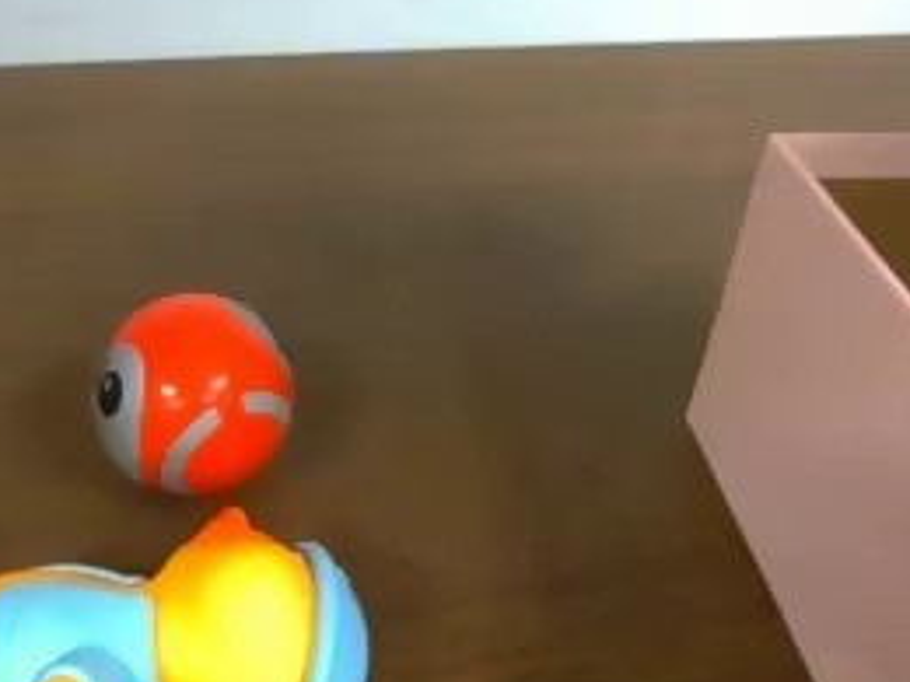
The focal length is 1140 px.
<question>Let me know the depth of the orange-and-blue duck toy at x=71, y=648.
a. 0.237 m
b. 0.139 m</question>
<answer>a. 0.237 m</answer>
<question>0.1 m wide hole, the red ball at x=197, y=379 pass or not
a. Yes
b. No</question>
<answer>a. Yes</answer>
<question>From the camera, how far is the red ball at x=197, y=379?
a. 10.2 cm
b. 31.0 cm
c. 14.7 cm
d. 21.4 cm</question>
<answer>b. 31.0 cm</answer>
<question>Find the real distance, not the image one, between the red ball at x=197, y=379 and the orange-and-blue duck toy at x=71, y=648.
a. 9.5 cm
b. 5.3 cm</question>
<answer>a. 9.5 cm</answer>
